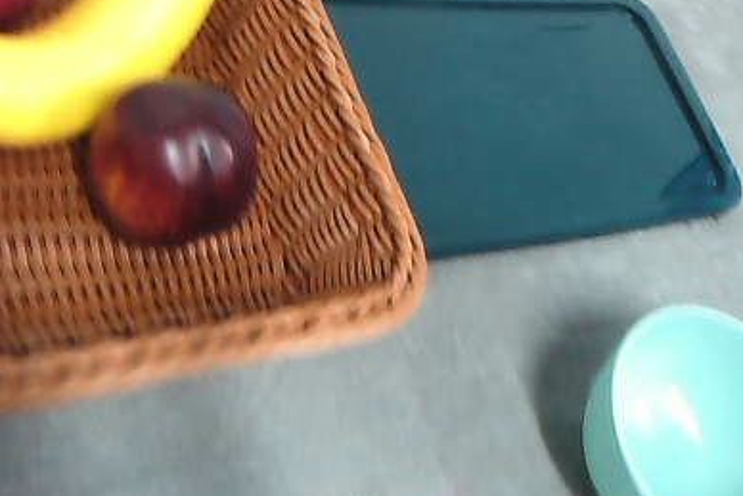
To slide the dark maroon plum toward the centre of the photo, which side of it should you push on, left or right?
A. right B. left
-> B. left
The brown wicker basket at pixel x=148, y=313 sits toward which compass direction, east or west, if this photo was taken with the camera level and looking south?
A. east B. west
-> A. east
